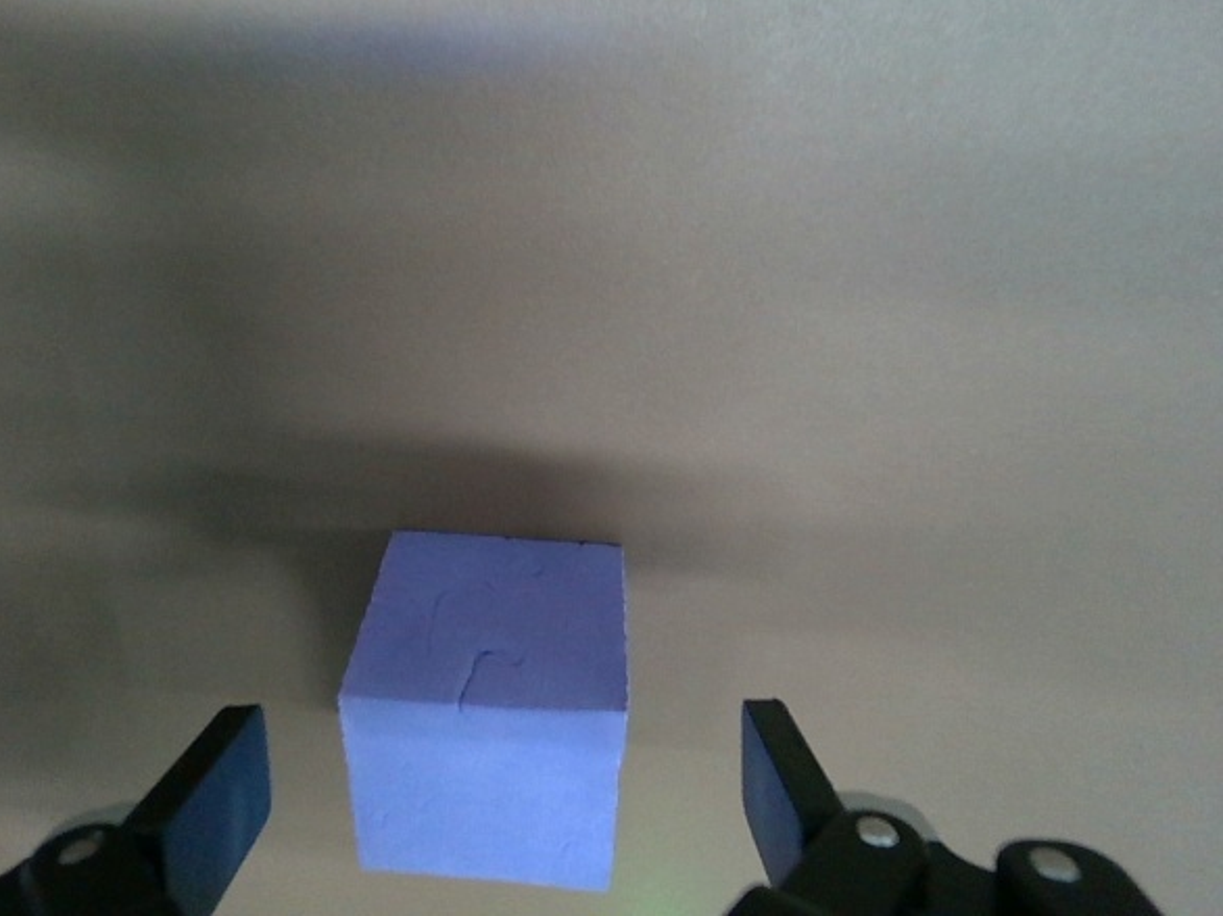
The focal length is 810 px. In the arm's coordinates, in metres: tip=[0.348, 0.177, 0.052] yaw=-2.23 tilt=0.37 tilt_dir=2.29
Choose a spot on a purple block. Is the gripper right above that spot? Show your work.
Purple block: at (489, 727)
Spot straight below the gripper: (514, 662)
Offset right in the image ≈ -0.004 m
Offset up in the image ≈ -0.007 m
Image right, in the arm's axes = (cos(yaw), sin(yaw)) = (cos(-2.23), sin(-2.23)) = (-0.612, -0.790)
Image up, in the arm's axes = (-sin(yaw), cos(yaw)) = (0.790, -0.612)
Move = offset right × image right + offset up × image up = -0.004 × (-0.612, -0.790) + (-0.007) × (0.790, -0.612) = (-0.003, 0.007) m
Target = tip + move = (0.348, 0.177) + (-0.003, 0.007) = (0.345, 0.184) m
Length of the move = √((-0.003)² + 0.007²) = 0.008 m
Lined up (within 0.02 m)? 0.008 < 0.02, so yes
